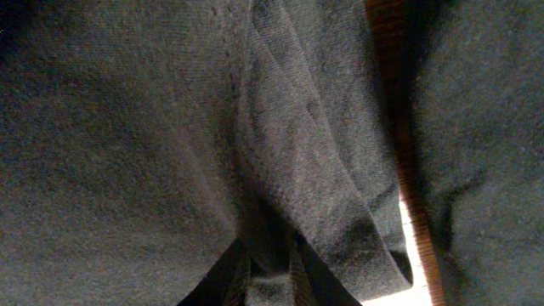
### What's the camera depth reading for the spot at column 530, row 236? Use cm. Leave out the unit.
7.3

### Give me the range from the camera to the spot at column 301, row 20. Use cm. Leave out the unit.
7.5

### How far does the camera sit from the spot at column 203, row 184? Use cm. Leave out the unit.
9.0

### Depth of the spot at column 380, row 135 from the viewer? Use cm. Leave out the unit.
8.4

